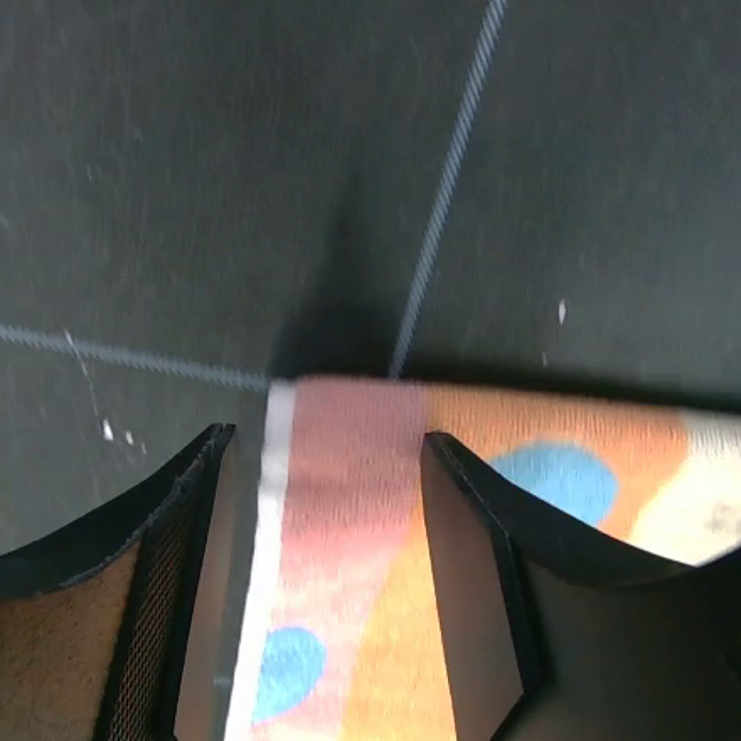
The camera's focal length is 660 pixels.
side shift to align with the pastel polka-dot towel @ (339, 681):
Right: 0.002 m.
the pastel polka-dot towel @ (339, 681) camera range:
0.196 m.
